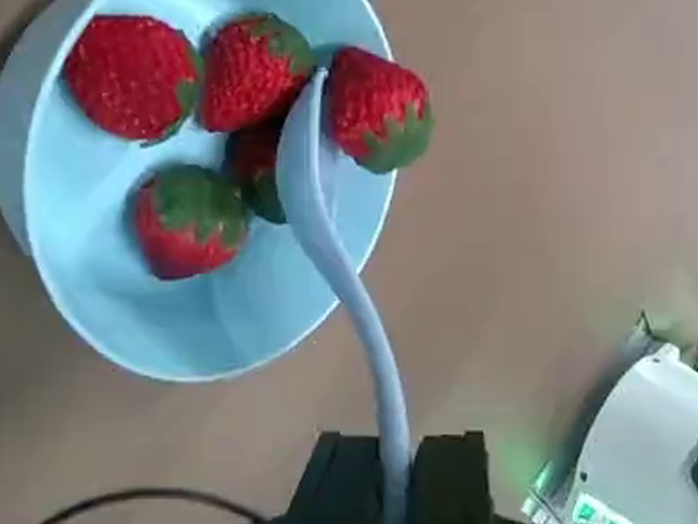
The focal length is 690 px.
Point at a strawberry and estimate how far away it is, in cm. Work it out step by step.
Location: (131, 70)
Endpoints: (103, 128), (166, 24)
Span in the image = √((166 - 103)² + (128 - 24)²) = 122 px
True span ≈ 3.1 cm
Depth = focal length × true span / span in the image = 690 × 3.1 / 122 = 17.5 cm
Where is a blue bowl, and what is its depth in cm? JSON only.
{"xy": [65, 177], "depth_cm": 18.7}
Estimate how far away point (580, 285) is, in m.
0.48
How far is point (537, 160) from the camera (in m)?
0.38
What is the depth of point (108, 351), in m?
0.17
